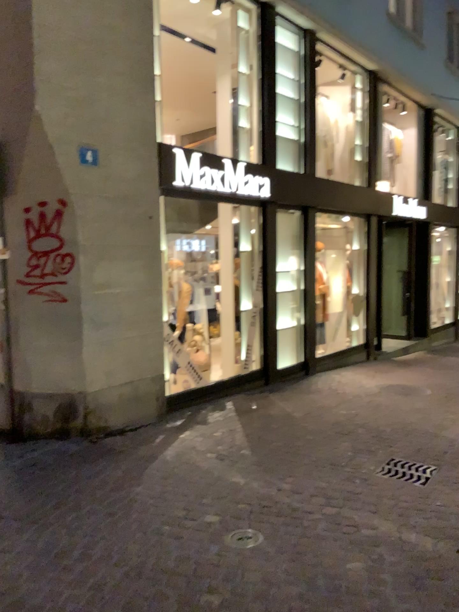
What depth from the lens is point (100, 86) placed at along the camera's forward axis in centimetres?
458

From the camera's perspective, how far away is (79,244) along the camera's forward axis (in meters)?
4.47

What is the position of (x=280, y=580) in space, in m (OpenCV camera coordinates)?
(0.24, 1.34, 2.42)

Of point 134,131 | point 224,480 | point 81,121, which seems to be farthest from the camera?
point 134,131

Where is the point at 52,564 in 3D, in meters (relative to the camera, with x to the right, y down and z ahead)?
(-0.87, 1.31, 2.53)

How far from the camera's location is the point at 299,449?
4305mm

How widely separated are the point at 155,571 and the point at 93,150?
3.48 meters

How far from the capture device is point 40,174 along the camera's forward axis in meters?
4.37

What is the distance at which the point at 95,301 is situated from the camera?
4633 millimetres

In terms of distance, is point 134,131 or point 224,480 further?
point 134,131

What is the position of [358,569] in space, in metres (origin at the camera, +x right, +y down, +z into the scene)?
(0.64, 1.33, 2.52)

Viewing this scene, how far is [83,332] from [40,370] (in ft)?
1.79

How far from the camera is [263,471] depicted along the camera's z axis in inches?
150

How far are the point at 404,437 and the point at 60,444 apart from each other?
3.06 meters

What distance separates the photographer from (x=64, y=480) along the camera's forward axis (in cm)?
357

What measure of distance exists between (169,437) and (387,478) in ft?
6.16

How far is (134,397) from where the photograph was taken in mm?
4977

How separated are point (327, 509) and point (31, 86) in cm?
399

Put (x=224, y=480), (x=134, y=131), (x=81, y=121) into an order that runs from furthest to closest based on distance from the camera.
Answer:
(x=134, y=131) → (x=81, y=121) → (x=224, y=480)

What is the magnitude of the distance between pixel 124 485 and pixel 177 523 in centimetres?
67

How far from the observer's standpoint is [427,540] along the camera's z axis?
2.81 metres
